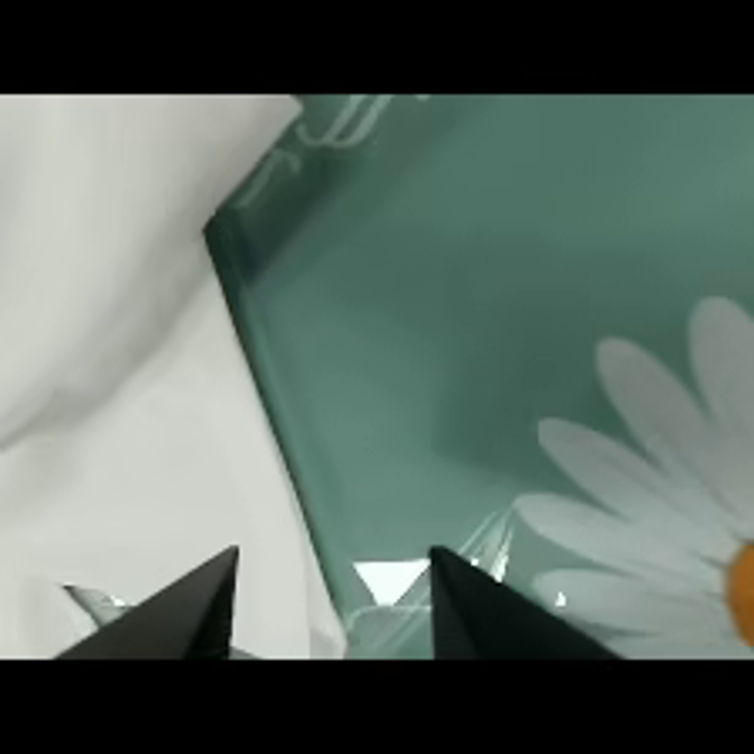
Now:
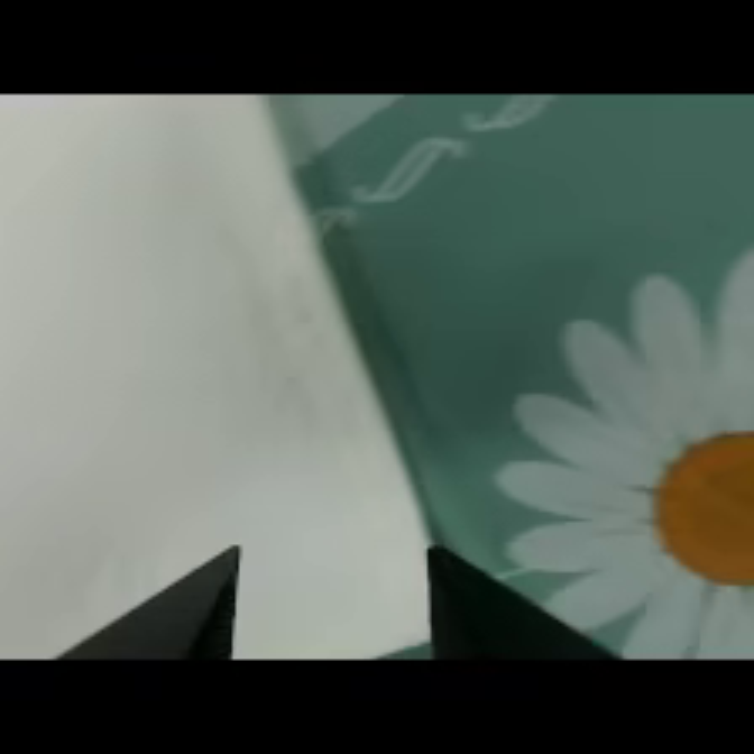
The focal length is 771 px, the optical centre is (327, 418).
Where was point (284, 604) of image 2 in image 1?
[251, 568]
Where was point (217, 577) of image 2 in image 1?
on the gripper
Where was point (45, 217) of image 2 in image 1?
out of view
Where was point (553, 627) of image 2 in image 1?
on the gripper
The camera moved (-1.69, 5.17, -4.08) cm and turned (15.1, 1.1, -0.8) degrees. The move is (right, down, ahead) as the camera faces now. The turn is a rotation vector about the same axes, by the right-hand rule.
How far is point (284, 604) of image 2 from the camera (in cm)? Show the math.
In image 1: (251, 568)
Lens distortion: small
Without the rotation = (251, 568) rotated by (-15.1, -1.1, 0.8) degrees = (224, 795)
Disparity in y = 795 - 604 = 191 px
Pixels from centre = 795 - 418 = 377 px
Depth = (focal length * move down - pixels from centre * move ahead) / disparity = (771 * 5.17 - 377 * (-4.08)) / 191 = (3986.07 - (-1538.16)) / 191 = 5524.23 / 191 = 28.9 cm
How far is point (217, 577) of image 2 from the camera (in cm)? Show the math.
In image 1: it moves with the camera, so can't triangulate
Depth ≈ 17.1 cm
